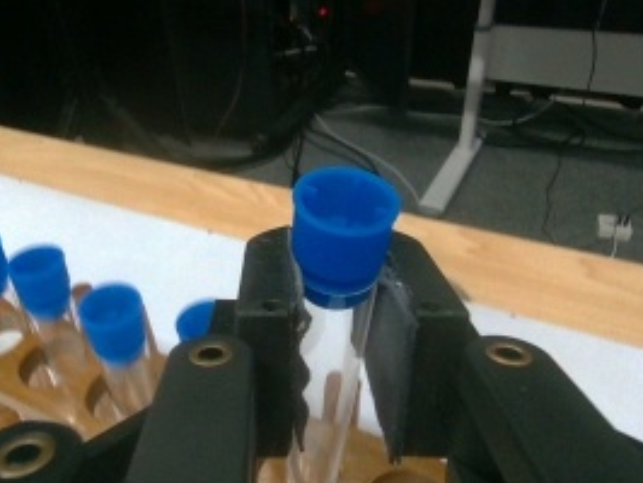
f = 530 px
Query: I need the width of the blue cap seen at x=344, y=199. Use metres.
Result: Probably around 0.013 meters.
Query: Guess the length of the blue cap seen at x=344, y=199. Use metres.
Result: 0.019 meters, roughly.
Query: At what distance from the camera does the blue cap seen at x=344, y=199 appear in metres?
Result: Depth: 0.072 meters.
